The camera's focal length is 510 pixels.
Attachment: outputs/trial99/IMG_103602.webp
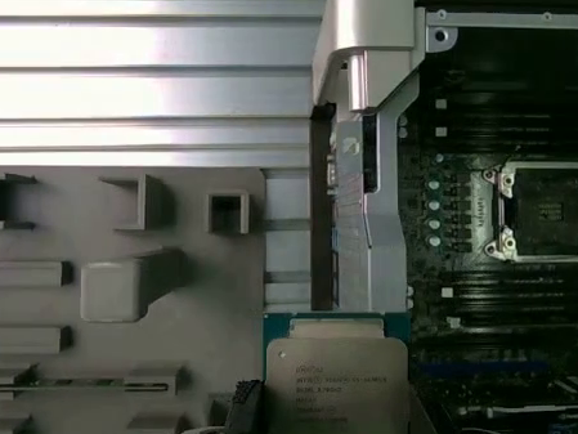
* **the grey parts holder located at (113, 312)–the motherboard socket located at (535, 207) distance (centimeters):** 30.2
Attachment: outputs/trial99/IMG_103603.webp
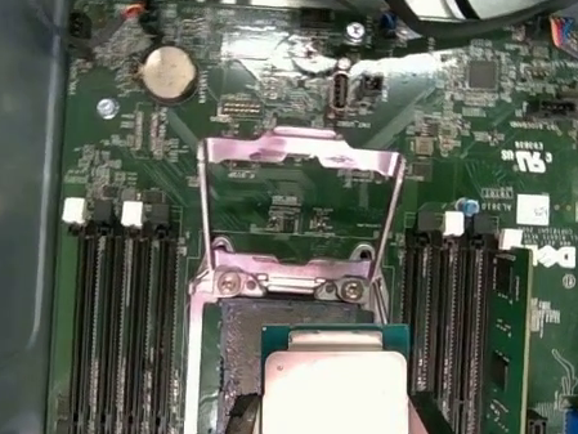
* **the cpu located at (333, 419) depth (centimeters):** 15.1
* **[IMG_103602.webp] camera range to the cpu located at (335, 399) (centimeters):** 15.4
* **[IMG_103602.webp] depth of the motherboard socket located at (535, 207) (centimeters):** 37.5
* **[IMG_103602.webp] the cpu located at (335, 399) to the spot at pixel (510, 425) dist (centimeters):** 21.0
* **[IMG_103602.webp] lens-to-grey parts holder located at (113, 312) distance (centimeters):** 24.5
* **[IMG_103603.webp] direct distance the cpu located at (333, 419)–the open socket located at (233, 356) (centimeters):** 5.6
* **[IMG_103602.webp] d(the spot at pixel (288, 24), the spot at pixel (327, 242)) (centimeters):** 17.3
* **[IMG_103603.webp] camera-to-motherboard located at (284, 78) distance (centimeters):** 19.9
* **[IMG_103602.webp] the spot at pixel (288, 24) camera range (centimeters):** 39.4
